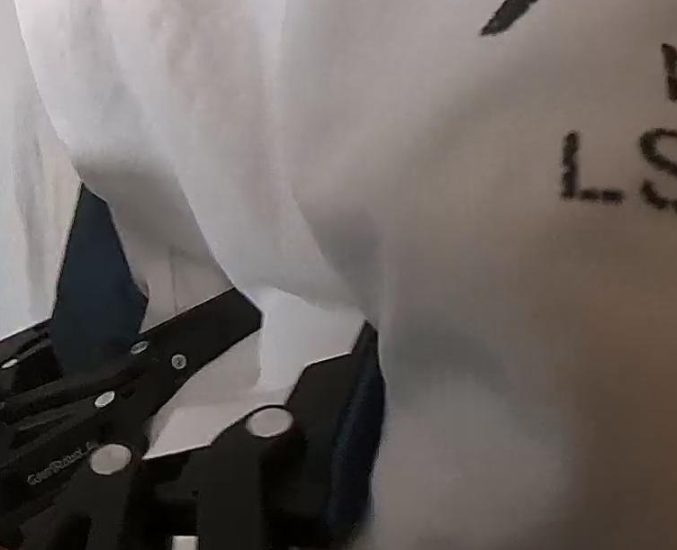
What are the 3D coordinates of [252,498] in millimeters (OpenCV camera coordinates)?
(-14, 31, 73)

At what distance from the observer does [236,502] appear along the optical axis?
0.239ft

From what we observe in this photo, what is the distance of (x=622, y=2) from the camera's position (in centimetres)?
5.3

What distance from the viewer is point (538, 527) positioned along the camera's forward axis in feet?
0.18

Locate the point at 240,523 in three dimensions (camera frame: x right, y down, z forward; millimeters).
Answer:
(-15, 33, 69)

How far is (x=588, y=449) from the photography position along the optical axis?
0.05 meters

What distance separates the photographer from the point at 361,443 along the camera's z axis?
0.267 ft

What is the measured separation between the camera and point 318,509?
0.237 ft

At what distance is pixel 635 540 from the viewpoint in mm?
52

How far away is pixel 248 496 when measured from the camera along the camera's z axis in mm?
74

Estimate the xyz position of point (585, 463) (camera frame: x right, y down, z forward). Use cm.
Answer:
(2.5, 2.1, 5.3)

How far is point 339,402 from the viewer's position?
8.8cm
